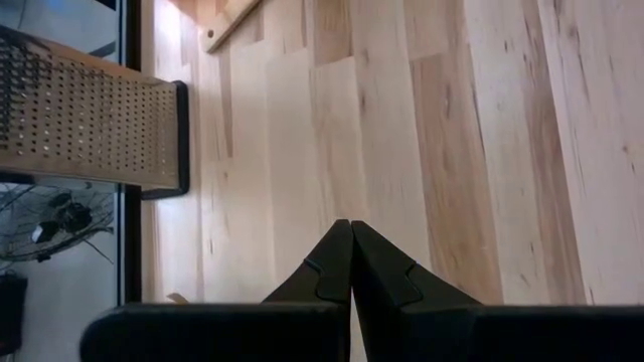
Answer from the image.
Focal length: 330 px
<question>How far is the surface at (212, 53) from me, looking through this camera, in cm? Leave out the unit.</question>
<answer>35.0</answer>
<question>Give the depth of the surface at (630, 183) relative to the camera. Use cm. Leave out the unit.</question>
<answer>18.9</answer>
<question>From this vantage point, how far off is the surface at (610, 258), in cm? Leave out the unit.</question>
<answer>19.0</answer>
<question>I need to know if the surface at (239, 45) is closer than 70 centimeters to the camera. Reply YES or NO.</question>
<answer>YES</answer>
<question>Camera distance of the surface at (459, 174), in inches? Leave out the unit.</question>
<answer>9.1</answer>
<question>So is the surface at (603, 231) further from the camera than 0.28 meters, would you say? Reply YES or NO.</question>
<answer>NO</answer>
